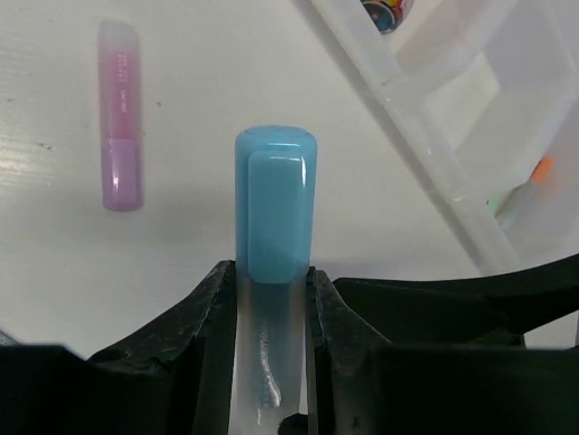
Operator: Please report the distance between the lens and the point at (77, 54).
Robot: 27.5 centimetres
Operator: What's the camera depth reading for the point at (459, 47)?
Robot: 34.7 centimetres
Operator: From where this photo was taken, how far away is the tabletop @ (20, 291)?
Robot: 26.4 centimetres
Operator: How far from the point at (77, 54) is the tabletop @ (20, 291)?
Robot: 15.0 centimetres
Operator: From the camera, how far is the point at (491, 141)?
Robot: 45.7 centimetres
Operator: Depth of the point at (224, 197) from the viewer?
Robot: 33.0 centimetres
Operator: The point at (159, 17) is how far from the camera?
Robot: 30.0 centimetres
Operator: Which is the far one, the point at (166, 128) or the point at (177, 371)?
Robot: The point at (166, 128)
